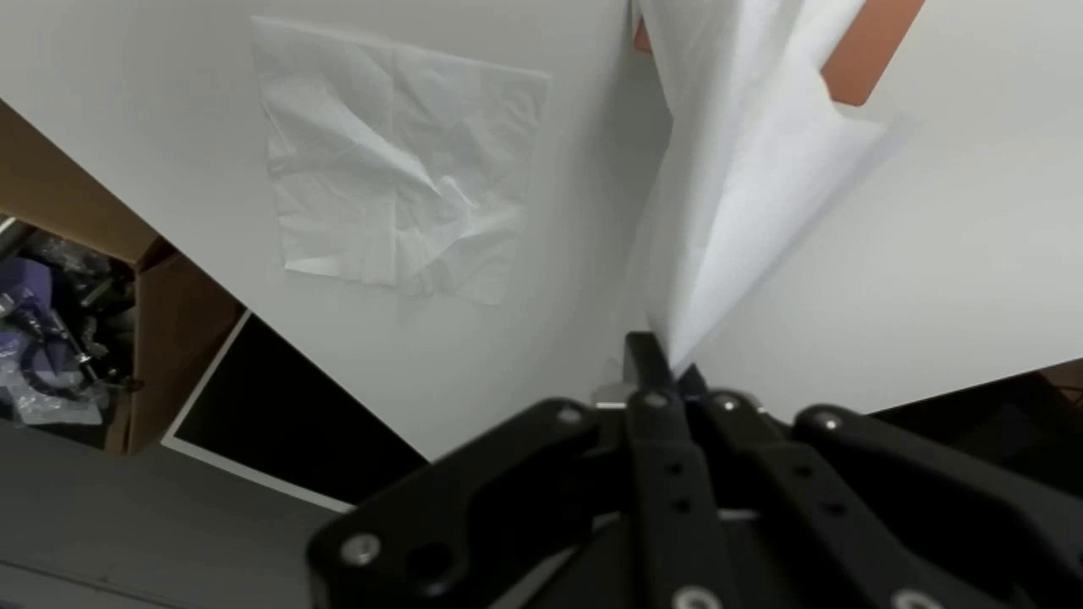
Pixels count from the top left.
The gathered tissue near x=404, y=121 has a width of 20.4 cm.
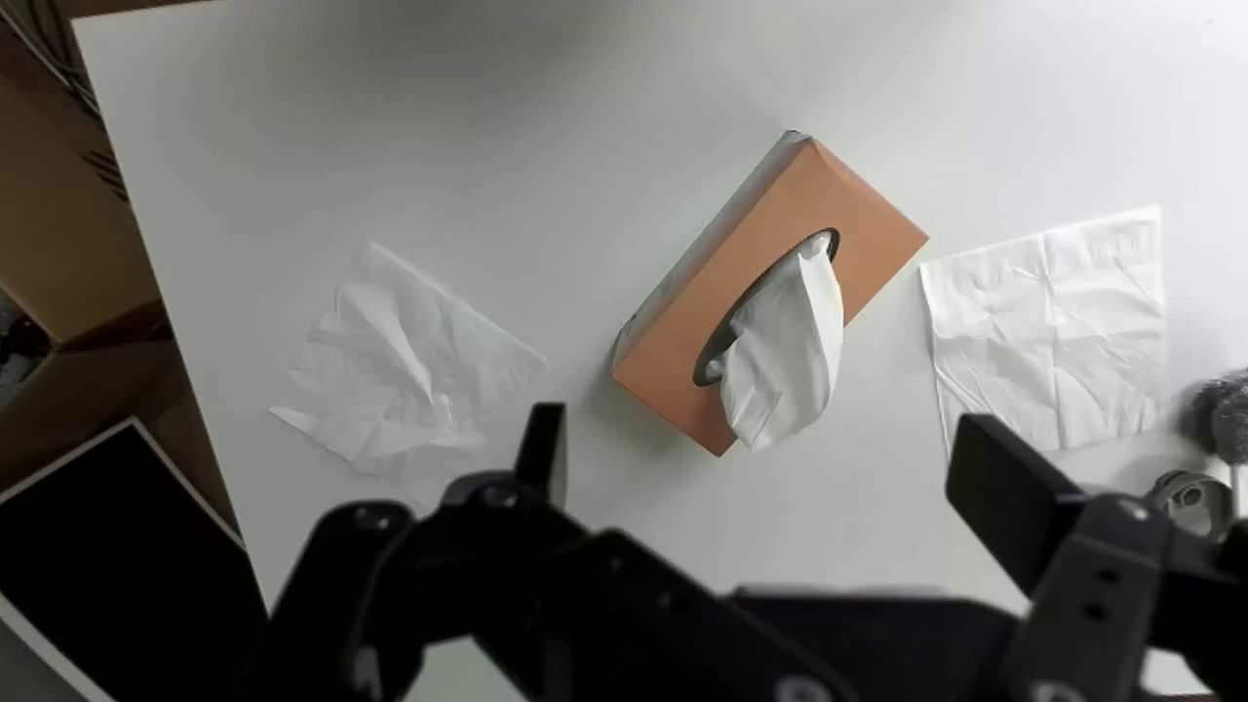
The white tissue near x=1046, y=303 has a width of 20.6 cm.
